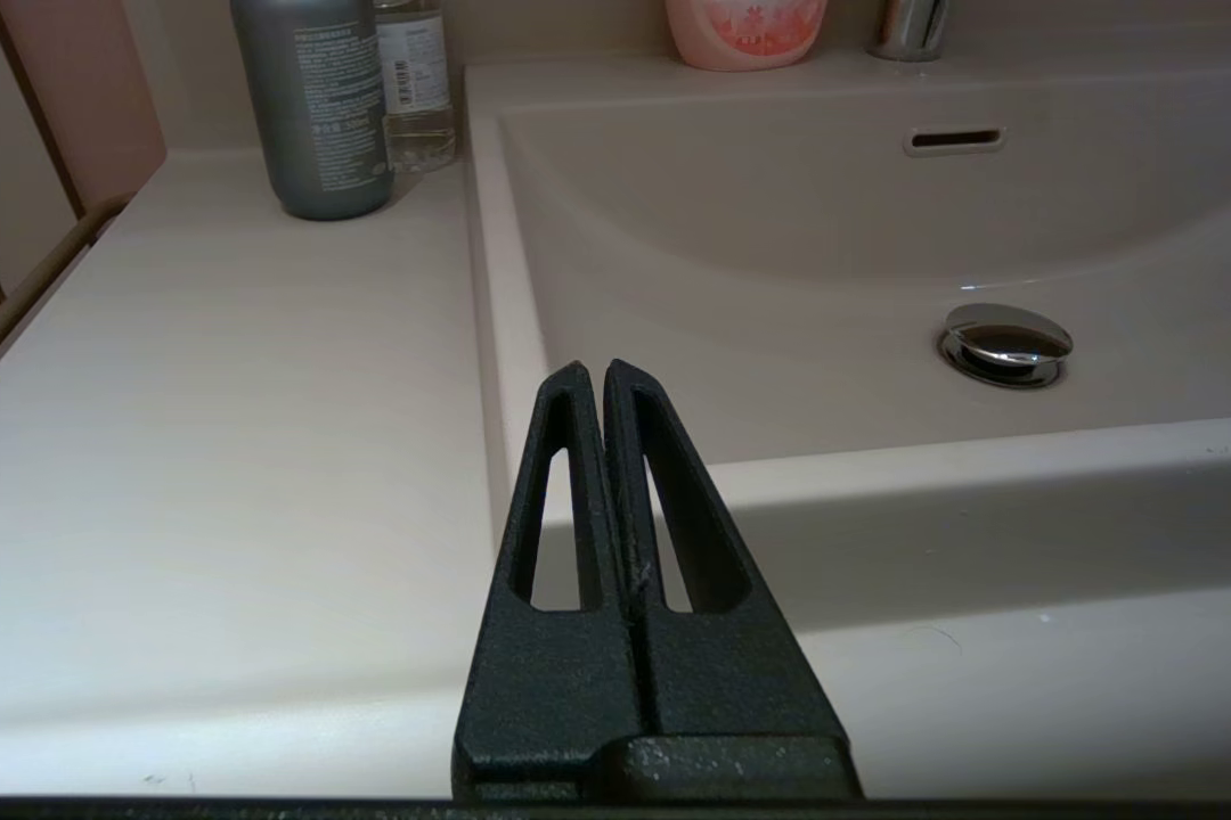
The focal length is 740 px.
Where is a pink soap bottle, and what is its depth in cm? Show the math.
Position in the image: (740, 35)
Edge pixels: (674, 35), (816, 35)
Span in the image = 816 − 674 = 142 px
True span ≈ 9.3 cm
Depth = focal length × true span / span in the image = 740 × 9.3 / 142 = 48.5 cm
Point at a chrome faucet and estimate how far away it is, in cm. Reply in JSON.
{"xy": [897, 41], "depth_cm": 48.6}
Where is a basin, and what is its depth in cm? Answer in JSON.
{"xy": [744, 226], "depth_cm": 46.9}
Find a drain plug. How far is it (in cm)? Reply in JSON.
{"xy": [1003, 343], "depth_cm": 41.8}
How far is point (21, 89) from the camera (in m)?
0.50
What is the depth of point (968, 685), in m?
0.20
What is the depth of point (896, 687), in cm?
20.2
